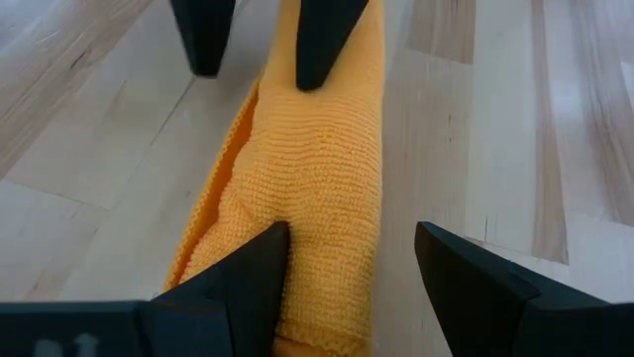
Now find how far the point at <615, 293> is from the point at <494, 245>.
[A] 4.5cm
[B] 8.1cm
A

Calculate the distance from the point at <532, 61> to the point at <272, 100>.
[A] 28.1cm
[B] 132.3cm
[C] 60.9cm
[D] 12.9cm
D

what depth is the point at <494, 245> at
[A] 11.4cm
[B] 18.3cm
A

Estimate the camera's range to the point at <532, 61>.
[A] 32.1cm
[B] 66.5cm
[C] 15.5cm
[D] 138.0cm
C

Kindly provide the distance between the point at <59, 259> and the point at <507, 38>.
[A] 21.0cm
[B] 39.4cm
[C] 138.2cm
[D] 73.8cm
A

